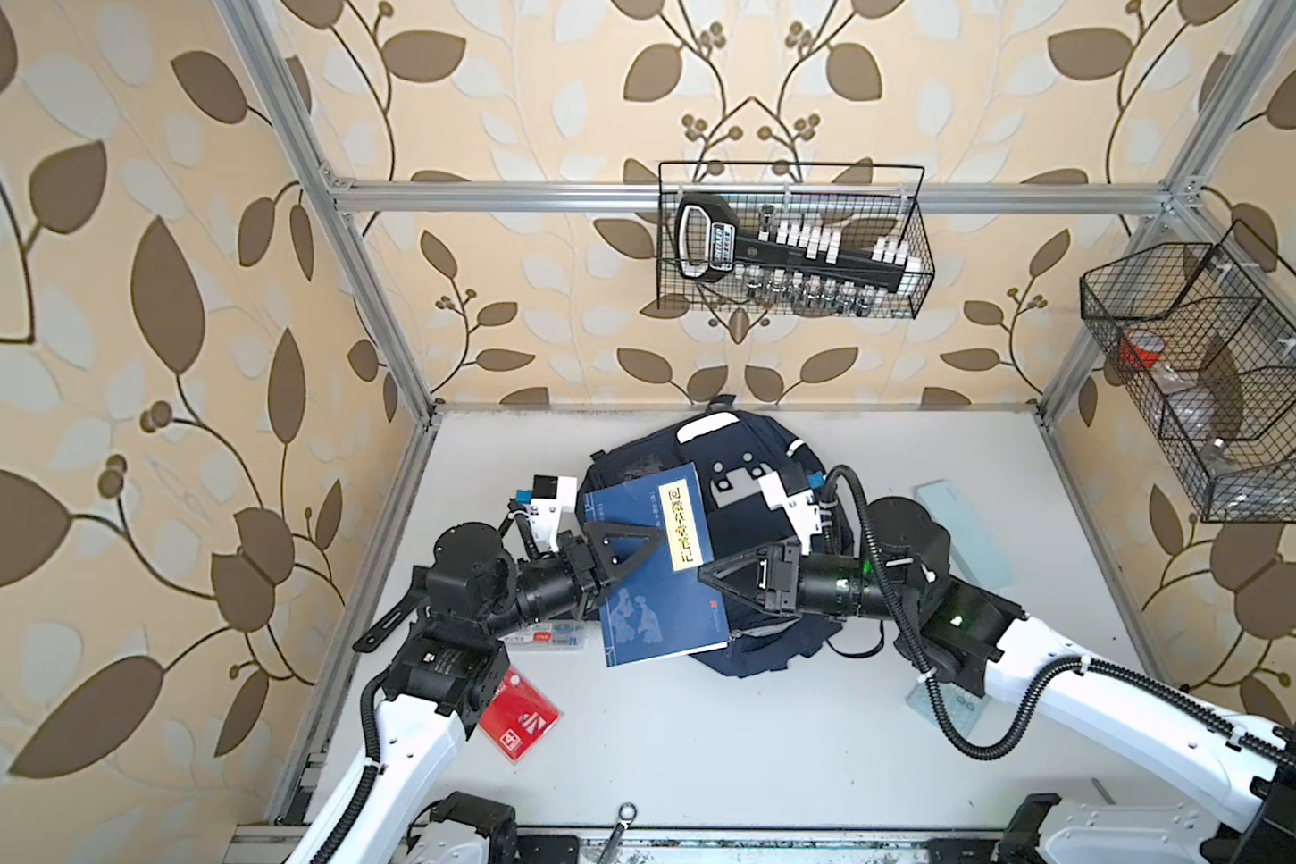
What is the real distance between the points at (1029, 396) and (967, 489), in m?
0.28
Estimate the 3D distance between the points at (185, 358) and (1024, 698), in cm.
88.4
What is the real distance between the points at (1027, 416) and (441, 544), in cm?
107.3
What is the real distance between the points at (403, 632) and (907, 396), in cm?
95.9
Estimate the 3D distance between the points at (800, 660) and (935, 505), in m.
0.36
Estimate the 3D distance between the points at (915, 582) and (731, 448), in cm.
57.6
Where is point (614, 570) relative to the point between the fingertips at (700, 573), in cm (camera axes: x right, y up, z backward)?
-8.2, 0.8, 3.6
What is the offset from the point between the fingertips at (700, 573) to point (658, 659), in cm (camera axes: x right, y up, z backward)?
-4.1, -8.4, 1.0
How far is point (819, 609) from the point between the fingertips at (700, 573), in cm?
12.3
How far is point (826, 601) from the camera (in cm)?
60.5
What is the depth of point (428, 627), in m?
0.59
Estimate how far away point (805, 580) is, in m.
0.61
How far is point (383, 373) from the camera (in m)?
1.15
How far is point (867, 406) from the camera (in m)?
1.25
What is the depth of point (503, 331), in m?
1.14
